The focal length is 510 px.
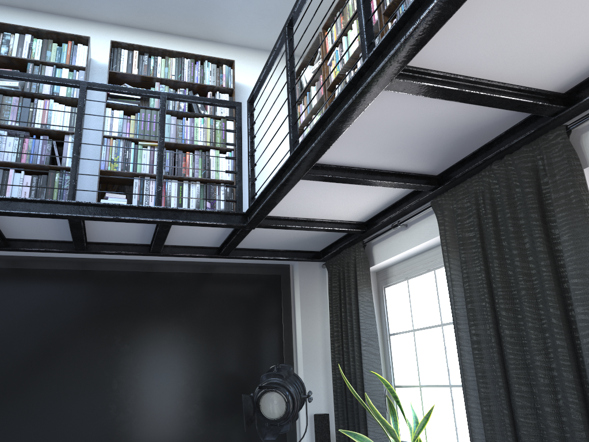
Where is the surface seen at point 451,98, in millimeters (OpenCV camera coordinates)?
(592, -384, 1924)

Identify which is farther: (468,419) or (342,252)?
(342,252)

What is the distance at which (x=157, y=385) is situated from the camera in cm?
381

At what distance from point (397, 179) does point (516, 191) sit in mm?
684

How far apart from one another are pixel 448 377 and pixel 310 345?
1456 mm

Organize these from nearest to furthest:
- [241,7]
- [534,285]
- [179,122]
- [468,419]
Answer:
[534,285] → [468,419] → [179,122] → [241,7]

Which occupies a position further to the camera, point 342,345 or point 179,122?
point 179,122

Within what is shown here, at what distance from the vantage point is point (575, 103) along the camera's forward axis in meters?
1.99

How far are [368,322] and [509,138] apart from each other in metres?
1.63

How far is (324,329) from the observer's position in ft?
14.0

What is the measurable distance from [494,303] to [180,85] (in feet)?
10.1

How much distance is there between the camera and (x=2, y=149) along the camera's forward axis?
363 cm

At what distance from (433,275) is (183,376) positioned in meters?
2.05

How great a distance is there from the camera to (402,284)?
3.52 meters

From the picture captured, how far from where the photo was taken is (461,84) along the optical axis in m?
1.92

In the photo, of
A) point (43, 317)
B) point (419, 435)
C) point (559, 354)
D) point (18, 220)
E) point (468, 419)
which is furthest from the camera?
point (43, 317)

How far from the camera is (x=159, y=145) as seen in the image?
10.9 ft

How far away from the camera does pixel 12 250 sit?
3.63 metres

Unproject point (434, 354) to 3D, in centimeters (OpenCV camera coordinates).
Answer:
(86, 94, 312)

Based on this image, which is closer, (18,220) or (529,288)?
(529,288)

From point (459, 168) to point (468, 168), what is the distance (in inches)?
4.5

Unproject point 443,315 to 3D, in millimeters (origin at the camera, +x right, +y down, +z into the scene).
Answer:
(895, 687, 3056)

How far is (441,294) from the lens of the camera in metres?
3.09
